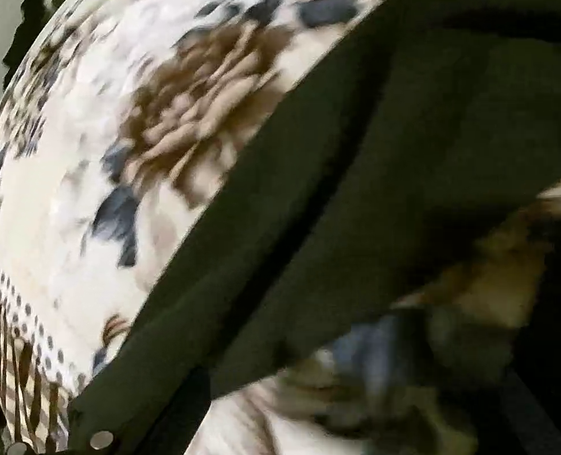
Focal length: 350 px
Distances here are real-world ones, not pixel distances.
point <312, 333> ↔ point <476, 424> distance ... 81 millimetres.
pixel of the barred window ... No barred window in this image.
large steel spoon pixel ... Not in the image.
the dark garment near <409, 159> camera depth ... 147 millimetres.
